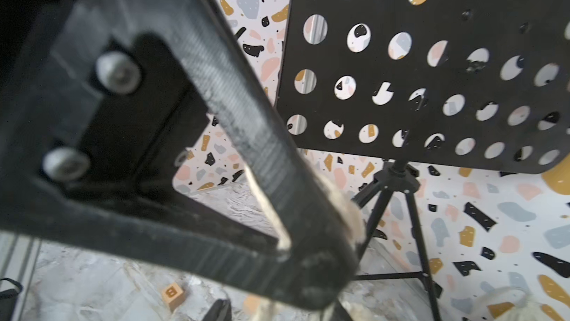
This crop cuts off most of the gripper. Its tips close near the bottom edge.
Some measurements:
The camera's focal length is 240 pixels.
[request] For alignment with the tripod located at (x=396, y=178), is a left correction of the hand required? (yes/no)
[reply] no
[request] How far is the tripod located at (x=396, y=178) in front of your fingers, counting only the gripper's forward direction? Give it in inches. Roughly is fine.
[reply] 10in
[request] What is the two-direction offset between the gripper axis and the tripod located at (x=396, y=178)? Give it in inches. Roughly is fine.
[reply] right: 7in, then down: 3in
